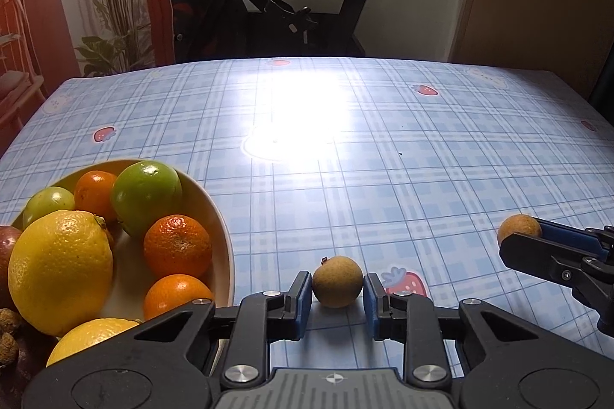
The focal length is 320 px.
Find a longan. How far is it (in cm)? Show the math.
Pixel: (337, 282)
Endpoints: (337, 255), (337, 308)
Span in pixels = 308 - 255 = 53 px
True span ~ 2.6 cm
Distance from the camera = focal length * true span / span in pixels = 320 * 2.6 / 53 = 15.7 cm
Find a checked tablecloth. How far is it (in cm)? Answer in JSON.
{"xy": [385, 154], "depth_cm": 25.3}
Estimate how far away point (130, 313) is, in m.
0.142
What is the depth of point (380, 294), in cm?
11.7
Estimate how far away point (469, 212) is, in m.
0.219
